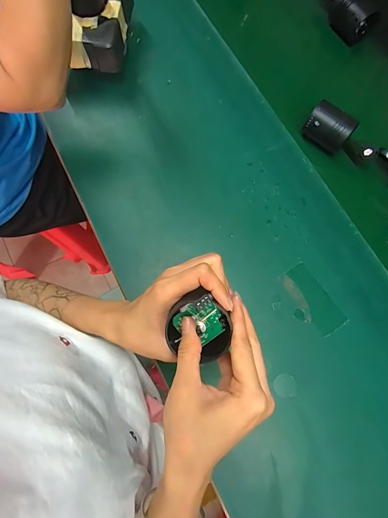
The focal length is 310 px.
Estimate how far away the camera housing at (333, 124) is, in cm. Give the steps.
Edge pixels: (310, 114), (347, 140)
Actual size ~ 7.0 cm
Size in pixels = sqrt((347 - 310)**2 + (140 - 114)**2) = 45 px
Depth = focal length * actual size / size in pixels = 310 * 7.0 / 45 = 48.2 cm
